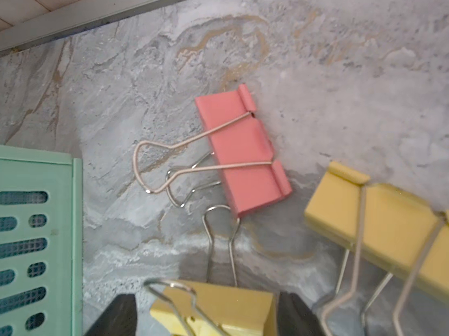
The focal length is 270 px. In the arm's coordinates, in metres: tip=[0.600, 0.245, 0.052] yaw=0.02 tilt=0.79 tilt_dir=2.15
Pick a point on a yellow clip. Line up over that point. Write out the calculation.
Yellow clip: pixel (227, 317)
Going straight down, the gripper lands at: (241, 286)
Offset right in the picture ≈ 0.002 m
Offset up in the picture ≈ -0.006 m
Picture right, in the arm's axes = (cos(yaw), sin(yaw)) = (cos(0.02), sin(0.02)) = (1.000, 0.020)
Picture up, in the arm's axes = (-sin(yaw), cos(yaw)) = (-0.020, 1.000)
Move = offset right * picture right + offset up * picture up = 0.002 * (1.000, 0.020) + (-0.006) * (-0.020, 1.000) = (0.002, -0.006) m
Target = tip + move = (0.600, 0.245) + (0.002, -0.006) = (0.602, 0.239) m
Length of the move = sqrt(0.002^2 + (-0.006)^2) = 0.006 m
Lined up to begin with (within 0.02 m)? 0.006 < 0.02, so yes
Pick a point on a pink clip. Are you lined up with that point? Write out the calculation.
Pink clip: pixel (242, 153)
Going straight down, the gripper lands at: (241, 286)
Offset right in the picture ≈ 0.007 m
Offset up in the picture ≈ 0.053 m
Picture right, in the arm's axes = (cos(yaw), sin(yaw)) = (cos(0.02), sin(0.02)) = (1.000, 0.020)
Picture up, in the arm's axes = (-sin(yaw), cos(yaw)) = (-0.020, 1.000)
Move = offset right * picture right + offset up * picture up = 0.007 * (1.000, 0.020) + 0.053 * (-0.020, 1.000) = (0.006, 0.053) m
Target = tip + move = (0.600, 0.245) + (0.006, 0.053) = (0.606, 0.298) m
Length of the move = sqrt(0.006^2 + 0.053^2) = 0.053 m
Lined up (within 0.02 m)? 0.053 >= 0.02, so no
